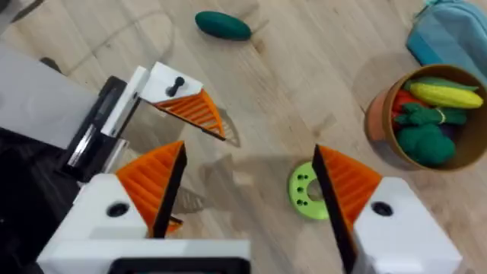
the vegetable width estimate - 0.037 meters.
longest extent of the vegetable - 0.092 meters.
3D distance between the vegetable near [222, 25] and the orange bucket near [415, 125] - 0.311 meters.
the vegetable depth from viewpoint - 0.429 meters.
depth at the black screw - 0.270 meters.
